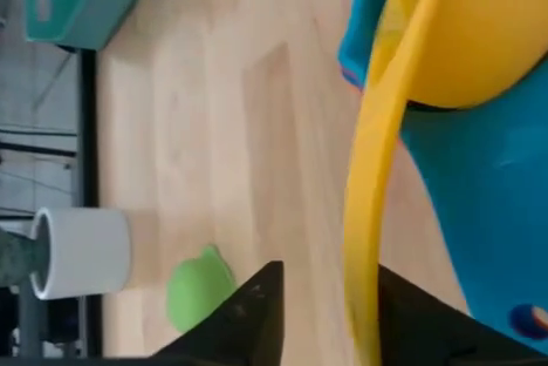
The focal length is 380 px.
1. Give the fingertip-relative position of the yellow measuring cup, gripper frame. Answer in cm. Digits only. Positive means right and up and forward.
2.8, 6.2, -0.4
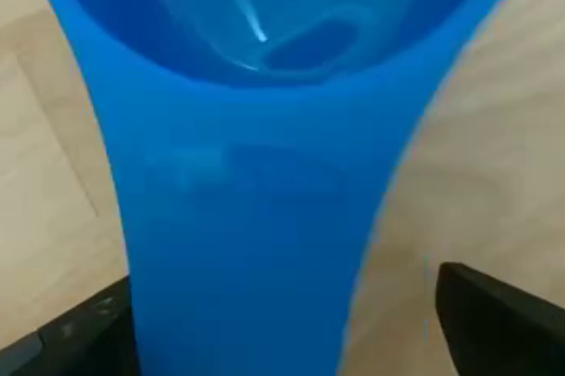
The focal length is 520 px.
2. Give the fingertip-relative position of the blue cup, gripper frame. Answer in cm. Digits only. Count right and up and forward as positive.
-0.6, 5.3, 2.6
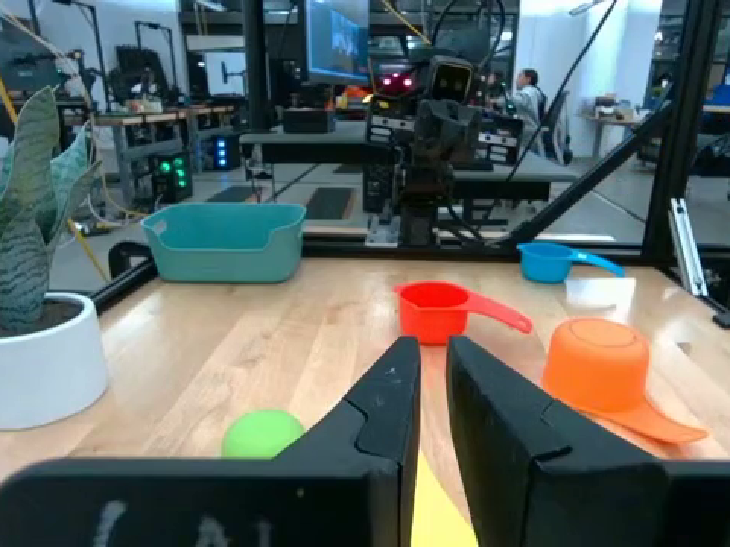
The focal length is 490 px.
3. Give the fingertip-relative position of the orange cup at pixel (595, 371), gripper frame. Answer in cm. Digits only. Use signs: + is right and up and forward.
14.5, -13.8, 22.9
